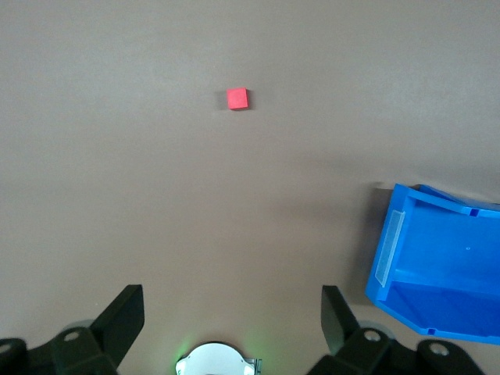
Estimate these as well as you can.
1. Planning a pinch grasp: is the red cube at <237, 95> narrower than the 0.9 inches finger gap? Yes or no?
no
